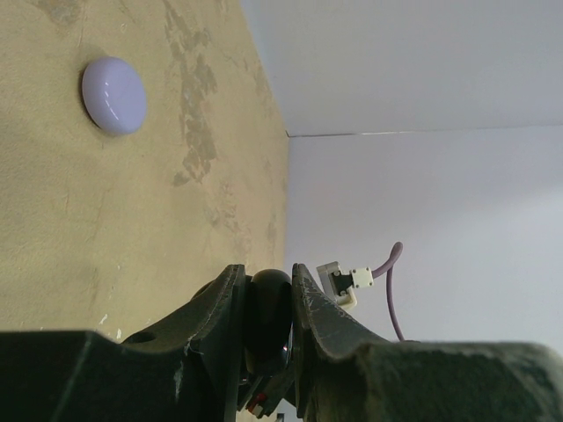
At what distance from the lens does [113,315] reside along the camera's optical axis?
239 millimetres

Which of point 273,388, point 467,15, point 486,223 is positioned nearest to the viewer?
point 273,388

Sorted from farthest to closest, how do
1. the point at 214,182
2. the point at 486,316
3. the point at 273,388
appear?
the point at 486,316 → the point at 214,182 → the point at 273,388

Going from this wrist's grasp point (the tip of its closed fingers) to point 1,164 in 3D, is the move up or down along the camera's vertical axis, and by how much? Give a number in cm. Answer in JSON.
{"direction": "up", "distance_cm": 4.8}

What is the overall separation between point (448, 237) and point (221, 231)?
0.639m

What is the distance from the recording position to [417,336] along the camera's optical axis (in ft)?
2.629

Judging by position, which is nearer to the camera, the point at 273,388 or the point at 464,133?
the point at 273,388

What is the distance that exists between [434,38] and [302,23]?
9.58 inches

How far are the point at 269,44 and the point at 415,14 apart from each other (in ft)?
0.853

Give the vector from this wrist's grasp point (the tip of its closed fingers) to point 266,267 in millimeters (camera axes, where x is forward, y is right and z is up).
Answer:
(538, -32, -83)

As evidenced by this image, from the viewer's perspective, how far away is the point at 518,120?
0.869 metres

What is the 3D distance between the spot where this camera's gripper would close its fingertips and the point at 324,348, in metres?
0.086

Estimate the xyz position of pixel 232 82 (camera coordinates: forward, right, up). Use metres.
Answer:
(0.494, -0.077, 0.191)

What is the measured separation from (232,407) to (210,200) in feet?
1.067

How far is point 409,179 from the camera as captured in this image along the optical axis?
91.1 cm

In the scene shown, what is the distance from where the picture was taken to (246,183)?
56.3cm

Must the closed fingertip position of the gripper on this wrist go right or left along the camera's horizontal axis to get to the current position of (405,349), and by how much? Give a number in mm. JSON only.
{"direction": "right", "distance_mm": 20}

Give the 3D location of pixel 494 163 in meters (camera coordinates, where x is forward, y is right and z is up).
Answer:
(0.886, 0.546, 0.131)

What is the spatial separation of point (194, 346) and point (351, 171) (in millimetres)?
910

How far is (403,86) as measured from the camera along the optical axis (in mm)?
756

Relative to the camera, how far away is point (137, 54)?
0.268m

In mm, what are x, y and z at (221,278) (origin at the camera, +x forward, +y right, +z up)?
(121, -23, -23)

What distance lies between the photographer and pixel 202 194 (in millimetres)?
390

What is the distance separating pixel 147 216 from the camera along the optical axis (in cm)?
28.2

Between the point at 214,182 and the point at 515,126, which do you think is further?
the point at 515,126

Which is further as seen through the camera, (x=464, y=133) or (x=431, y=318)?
(x=464, y=133)
